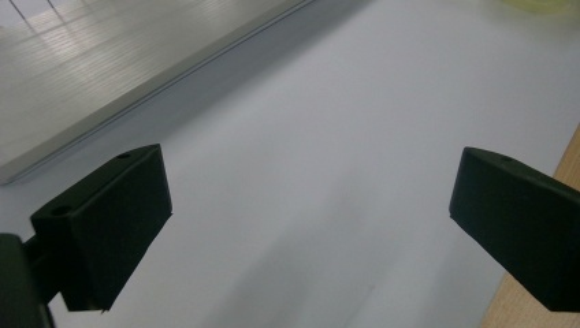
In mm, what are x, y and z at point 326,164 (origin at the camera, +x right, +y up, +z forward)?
(22, 0, 185)

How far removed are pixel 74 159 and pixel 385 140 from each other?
0.200 metres

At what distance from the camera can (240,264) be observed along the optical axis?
0.489 feet

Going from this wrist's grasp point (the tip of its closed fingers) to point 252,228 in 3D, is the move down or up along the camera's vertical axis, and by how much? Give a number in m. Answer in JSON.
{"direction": "down", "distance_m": 0.033}

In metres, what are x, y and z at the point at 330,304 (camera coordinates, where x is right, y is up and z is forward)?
(0.019, -0.065, 0.138)

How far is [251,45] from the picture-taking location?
0.257m

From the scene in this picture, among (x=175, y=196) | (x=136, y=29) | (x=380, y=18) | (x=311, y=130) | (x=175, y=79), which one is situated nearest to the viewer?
(x=175, y=196)

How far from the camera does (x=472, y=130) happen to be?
0.202 m

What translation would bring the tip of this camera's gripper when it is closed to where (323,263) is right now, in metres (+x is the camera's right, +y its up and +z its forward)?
(0.007, -0.048, 0.038)

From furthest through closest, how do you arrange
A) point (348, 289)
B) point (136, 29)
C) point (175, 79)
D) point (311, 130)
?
point (136, 29) > point (175, 79) > point (311, 130) > point (348, 289)

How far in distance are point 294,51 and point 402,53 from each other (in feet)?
0.300

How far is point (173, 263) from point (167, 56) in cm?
15.4

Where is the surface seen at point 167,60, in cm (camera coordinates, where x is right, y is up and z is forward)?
(-9.2, 7.7, 22.1)

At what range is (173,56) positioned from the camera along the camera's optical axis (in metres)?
0.223

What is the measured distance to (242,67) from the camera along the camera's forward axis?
240mm

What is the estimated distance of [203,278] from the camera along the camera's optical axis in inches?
5.72

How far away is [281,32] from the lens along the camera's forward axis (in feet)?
0.881

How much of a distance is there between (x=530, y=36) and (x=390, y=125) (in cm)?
18.4

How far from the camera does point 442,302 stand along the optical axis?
139 millimetres

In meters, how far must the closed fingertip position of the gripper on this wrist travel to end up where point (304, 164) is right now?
0.073

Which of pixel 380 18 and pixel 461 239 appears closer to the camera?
pixel 461 239

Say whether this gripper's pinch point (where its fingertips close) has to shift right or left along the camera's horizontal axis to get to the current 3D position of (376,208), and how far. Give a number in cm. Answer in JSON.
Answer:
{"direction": "right", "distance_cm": 3.9}

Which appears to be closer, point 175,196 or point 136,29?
point 175,196

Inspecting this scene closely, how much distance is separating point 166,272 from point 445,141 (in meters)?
0.185

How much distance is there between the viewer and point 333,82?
0.229 meters

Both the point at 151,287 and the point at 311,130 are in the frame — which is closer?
the point at 151,287
